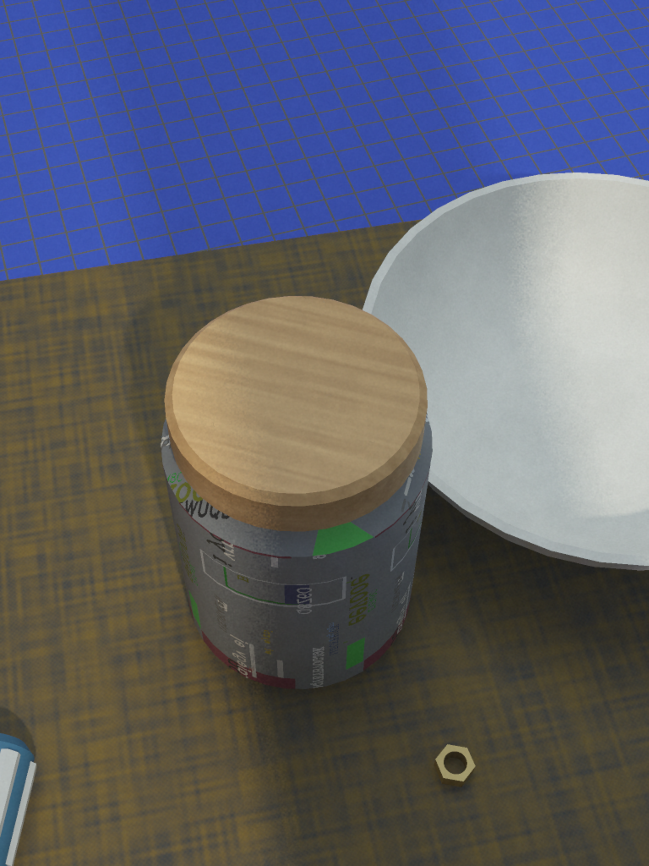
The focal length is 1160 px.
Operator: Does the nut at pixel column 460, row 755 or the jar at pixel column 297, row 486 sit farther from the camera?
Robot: The nut
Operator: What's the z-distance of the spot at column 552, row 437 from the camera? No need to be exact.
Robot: 0.39 m
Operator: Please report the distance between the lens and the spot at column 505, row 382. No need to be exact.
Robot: 0.40 m
